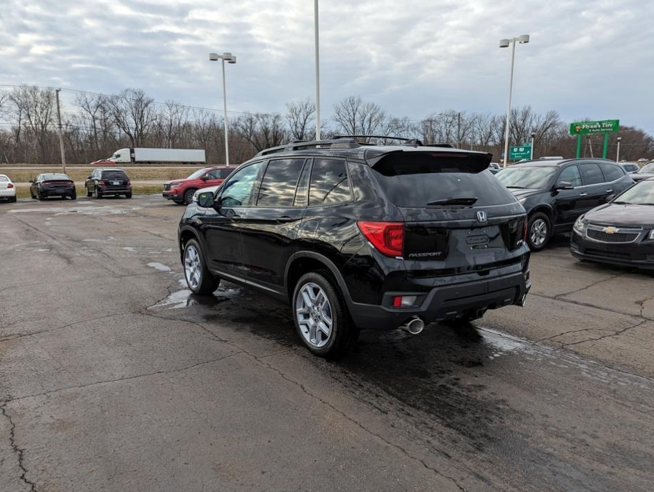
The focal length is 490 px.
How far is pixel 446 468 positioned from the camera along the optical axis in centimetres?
278

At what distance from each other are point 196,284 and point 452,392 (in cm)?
405

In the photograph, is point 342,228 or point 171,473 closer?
point 171,473

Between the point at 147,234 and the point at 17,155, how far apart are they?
271 feet

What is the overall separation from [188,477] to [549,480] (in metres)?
2.01

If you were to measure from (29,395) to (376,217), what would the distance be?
299 centimetres

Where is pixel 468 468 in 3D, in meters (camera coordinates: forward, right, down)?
(2.77, 0.81, 1.28)

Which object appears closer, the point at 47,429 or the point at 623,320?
the point at 47,429

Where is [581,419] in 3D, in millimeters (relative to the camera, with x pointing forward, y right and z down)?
(3300, 1749, 1190)

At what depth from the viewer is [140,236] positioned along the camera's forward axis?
510 inches

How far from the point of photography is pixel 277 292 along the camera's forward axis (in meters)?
4.92

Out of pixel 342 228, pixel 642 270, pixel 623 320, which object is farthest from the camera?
pixel 642 270

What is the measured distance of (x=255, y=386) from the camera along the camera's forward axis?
388 centimetres

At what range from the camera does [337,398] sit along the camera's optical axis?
3.65 m

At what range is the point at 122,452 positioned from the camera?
3.00 m

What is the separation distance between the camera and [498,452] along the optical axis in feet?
9.58

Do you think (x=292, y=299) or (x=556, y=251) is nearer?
(x=292, y=299)

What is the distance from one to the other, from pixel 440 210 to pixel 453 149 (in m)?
0.84

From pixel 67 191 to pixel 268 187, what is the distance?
26.1 metres

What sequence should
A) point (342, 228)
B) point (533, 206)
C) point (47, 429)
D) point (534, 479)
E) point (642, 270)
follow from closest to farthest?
point (534, 479) → point (47, 429) → point (342, 228) → point (642, 270) → point (533, 206)

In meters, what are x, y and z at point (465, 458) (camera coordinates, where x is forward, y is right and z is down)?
(2.86, 0.82, 1.26)

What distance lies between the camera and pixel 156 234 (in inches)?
527

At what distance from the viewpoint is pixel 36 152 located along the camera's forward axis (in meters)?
80.2
